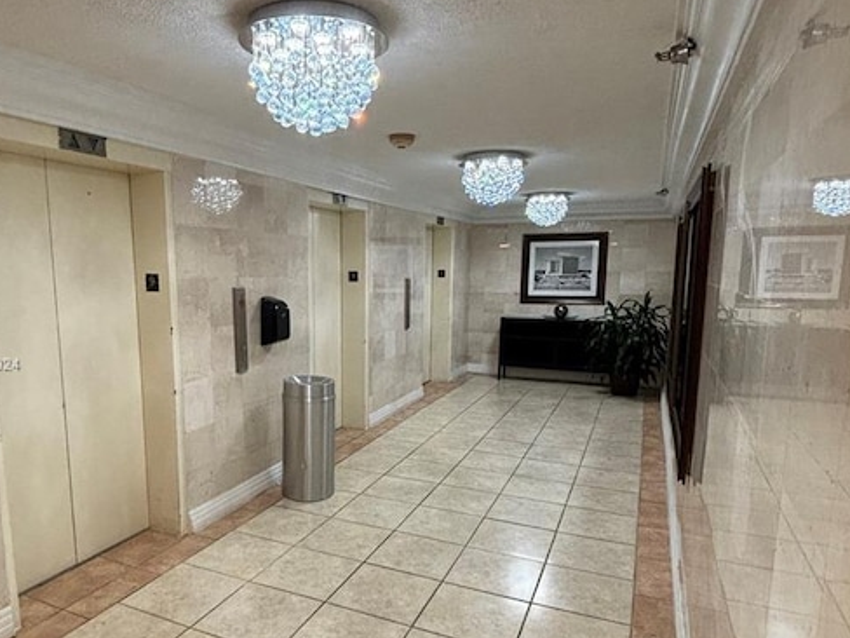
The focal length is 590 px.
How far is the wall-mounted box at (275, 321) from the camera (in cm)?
392.2
